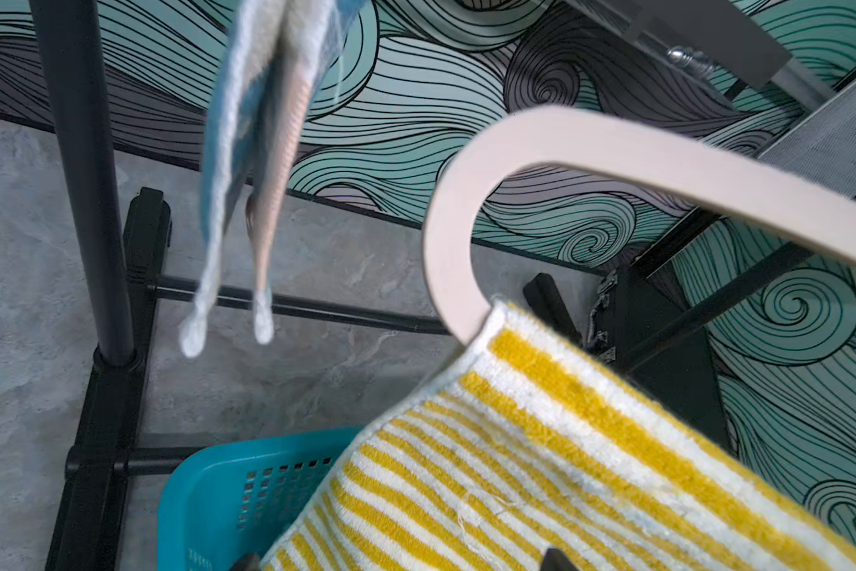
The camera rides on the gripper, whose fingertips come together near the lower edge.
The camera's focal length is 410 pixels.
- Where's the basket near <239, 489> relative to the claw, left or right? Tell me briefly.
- My answer: left.
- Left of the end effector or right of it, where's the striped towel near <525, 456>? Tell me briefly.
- I'd say right.
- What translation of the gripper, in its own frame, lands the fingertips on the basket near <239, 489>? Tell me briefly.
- Move 4.2 inches left, 4.9 inches down and 5.5 inches forward.
